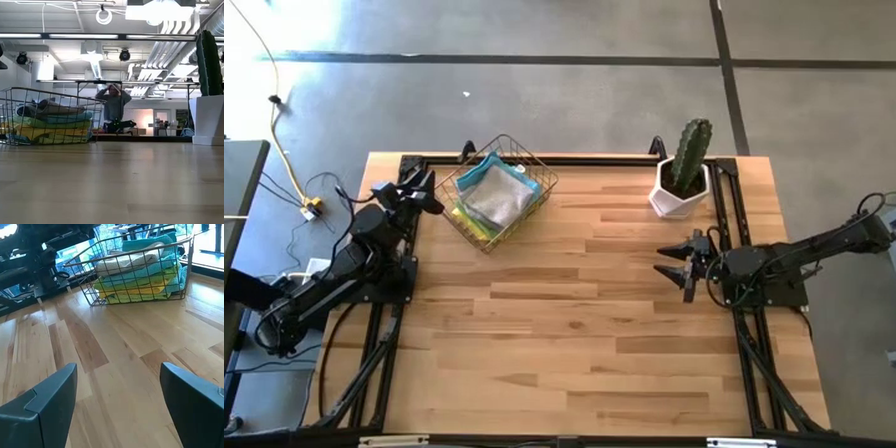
Give the straight-line distance between the basket located at (182, 277) and the tool tip. [inches] Just the number.
Answer:
16.6
